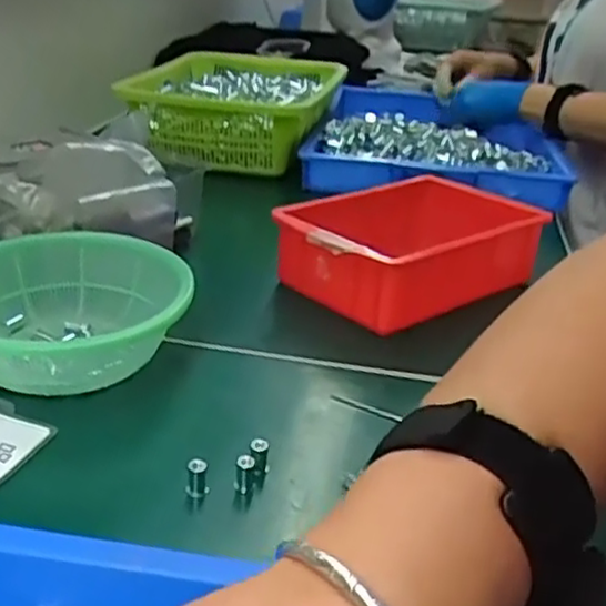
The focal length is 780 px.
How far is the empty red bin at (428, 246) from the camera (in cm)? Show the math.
Endpoints: (278, 278), (551, 220)
Actual span ~ 22.6 cm
Span in the image = sqrt((551 - 278)**2 + (278 - 220)**2) = 279 px
Depth = focal length * actual span / span in the image = 780 * 22.6 / 279 = 63.2 cm
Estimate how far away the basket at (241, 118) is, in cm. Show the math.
Endpoints: (111, 87), (329, 107)
Actual span ~ 28.3 cm
Span in the image = sqrt((329 - 111)**2 + (107 - 87)**2) = 219 px
Depth = focal length * actual span / span in the image = 780 * 28.3 / 219 = 100.8 cm
